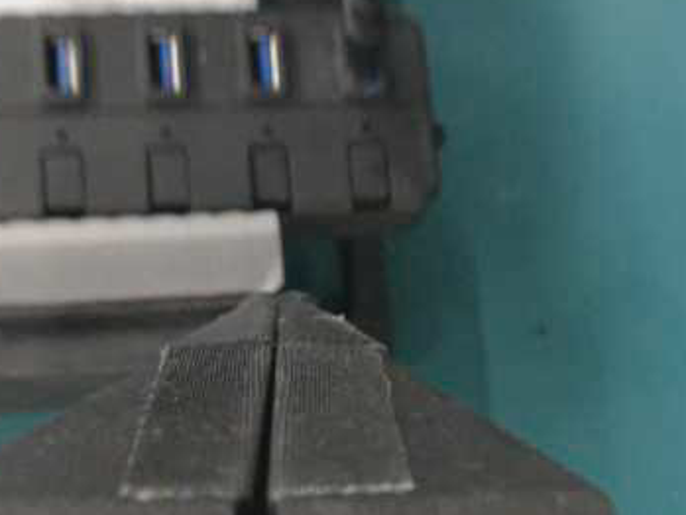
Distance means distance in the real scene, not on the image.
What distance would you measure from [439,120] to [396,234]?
0.033 m

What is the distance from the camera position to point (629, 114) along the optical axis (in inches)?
13.20

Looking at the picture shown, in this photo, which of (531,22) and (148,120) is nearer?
(148,120)

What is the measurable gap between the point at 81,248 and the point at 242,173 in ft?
0.116

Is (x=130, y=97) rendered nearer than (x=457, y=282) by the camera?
Yes

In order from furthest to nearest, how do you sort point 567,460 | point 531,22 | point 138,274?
point 531,22
point 567,460
point 138,274

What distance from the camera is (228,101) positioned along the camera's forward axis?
25.9 centimetres

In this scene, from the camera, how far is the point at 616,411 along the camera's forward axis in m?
0.312

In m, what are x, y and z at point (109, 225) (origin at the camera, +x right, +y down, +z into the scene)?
(-0.045, -0.006, 0.248)

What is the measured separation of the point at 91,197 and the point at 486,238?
0.111 metres

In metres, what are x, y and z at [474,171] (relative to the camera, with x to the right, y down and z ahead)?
(0.033, -0.022, 0.324)

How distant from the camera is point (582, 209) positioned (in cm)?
32.6

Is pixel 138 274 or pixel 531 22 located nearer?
pixel 138 274

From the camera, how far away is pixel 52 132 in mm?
251

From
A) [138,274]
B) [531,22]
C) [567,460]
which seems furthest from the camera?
[531,22]

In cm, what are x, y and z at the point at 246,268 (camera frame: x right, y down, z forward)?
(-1.9, 0.2, 24.9)

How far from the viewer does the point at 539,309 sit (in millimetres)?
316

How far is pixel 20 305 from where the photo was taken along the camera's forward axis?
9.50 inches

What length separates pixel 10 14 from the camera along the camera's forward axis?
0.847 feet

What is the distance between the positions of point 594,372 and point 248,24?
0.121 meters

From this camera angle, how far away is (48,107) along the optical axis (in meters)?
0.252

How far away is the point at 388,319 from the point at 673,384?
75 mm

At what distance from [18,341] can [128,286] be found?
24 millimetres
